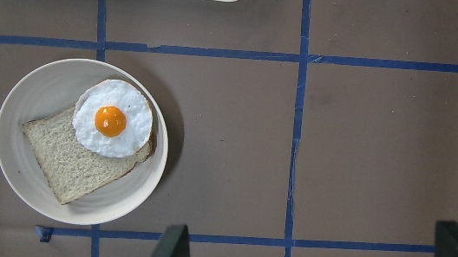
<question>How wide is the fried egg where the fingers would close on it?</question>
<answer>0.087 m</answer>
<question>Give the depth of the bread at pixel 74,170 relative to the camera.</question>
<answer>0.468 m</answer>
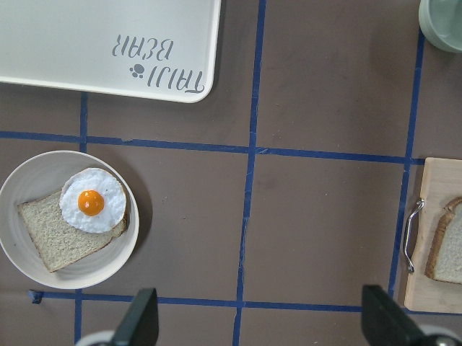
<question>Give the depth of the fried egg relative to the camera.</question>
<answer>0.450 m</answer>
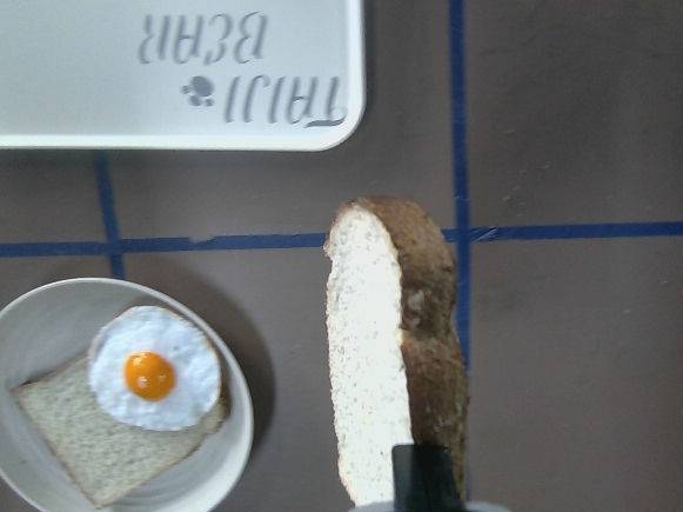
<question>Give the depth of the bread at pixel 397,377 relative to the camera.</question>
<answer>0.166 m</answer>
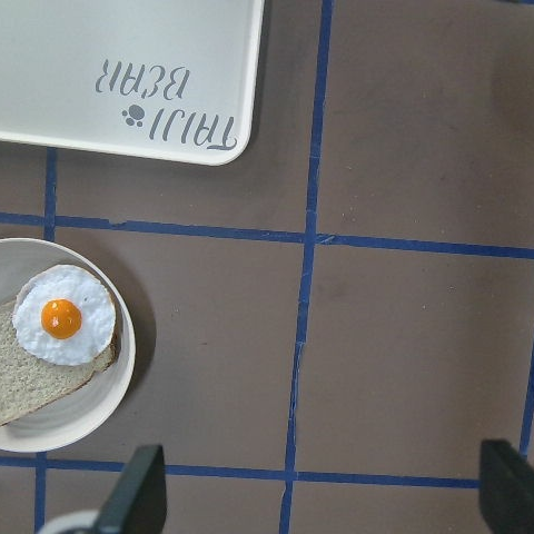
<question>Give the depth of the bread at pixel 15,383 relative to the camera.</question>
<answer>0.467 m</answer>
